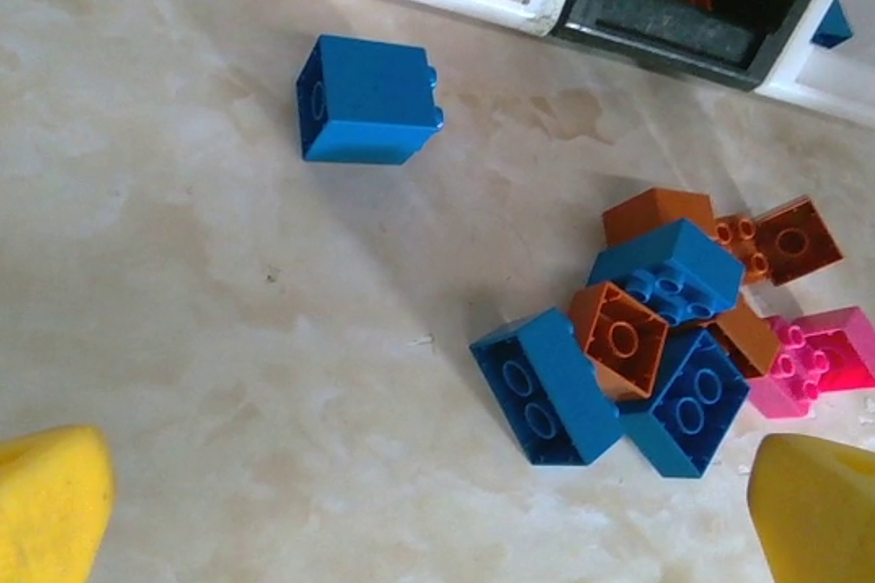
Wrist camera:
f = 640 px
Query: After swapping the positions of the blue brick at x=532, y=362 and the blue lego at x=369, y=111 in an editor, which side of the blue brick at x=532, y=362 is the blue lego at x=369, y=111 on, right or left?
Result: right
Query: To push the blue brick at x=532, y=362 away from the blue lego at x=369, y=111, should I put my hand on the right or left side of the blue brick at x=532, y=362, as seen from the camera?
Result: left
